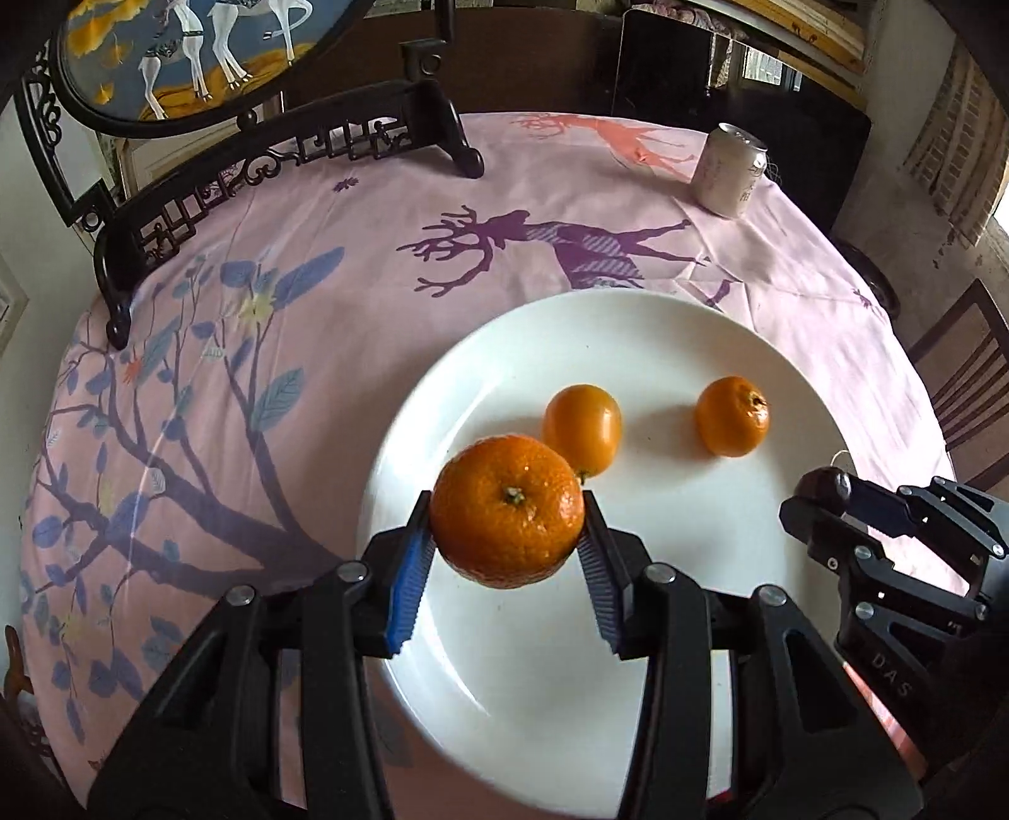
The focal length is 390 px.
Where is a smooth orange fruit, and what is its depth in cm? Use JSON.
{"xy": [506, 502], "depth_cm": 9.6}
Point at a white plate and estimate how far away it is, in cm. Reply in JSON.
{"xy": [513, 682], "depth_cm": 12.8}
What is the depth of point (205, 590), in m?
0.138
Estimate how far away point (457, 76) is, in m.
0.707
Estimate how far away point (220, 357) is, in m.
0.208
